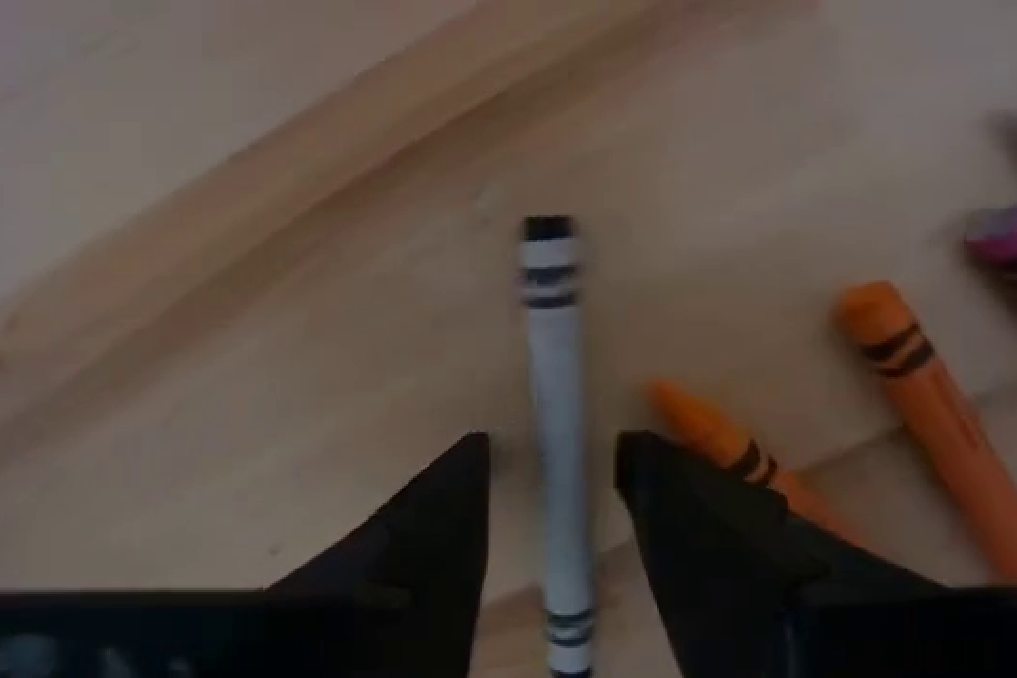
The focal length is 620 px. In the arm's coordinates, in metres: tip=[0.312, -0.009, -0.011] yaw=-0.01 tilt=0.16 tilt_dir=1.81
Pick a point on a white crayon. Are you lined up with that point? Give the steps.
White crayon: pixel (553, 389)
Where the gripper would land: (568, 456)
Offset right in the image ~ -0.002 m
Offset up in the image ~ 0.015 m
Image right, in the arm's axes = (cos(yaw), sin(yaw)) = (cos(-0.01), sin(-0.01)) = (1.000, -0.010)
Image up, in the arm's axes = (-sin(yaw), cos(yaw)) = (0.010, 1.000)
Move = offset right * image right + offset up * image up = -0.002 * (1.000, -0.010) + 0.015 * (0.010, 1.000) = (-0.002, 0.015) m
New position = tip + move = (0.312, -0.009) + (-0.002, 0.015) = (0.310, 0.006) m
Length of the move = sqrt((-0.002)**2 + 0.015**2) = 0.015 m
Lined up (within 0.02 m)? 0.015 < 0.02, so yes
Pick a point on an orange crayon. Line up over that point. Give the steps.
Orange crayon: pixel (718, 442)
Where the gripper would land: (568, 456)
Offset right in the image ~ 0.023 m
Offset up in the image ~ 0.007 m
Image right, in the arm's axes = (cos(yaw), sin(yaw)) = (cos(-0.01), sin(-0.01)) = (1.000, -0.010)
Image up, in the arm's axes = (-sin(yaw), cos(yaw)) = (0.010, 1.000)
Move = offset right * image right + offset up * image up = 0.023 * (1.000, -0.010) + 0.007 * (0.010, 1.000) = (0.023, 0.007) m
New position = tip + move = (0.312, -0.009) + (0.023, 0.007) = (0.335, -0.002) m
Length of the move = sqrt(0.023**2 + 0.007**2) = 0.024 m
Already lined up (within 0.02 m)? 0.024 >= 0.02, so no
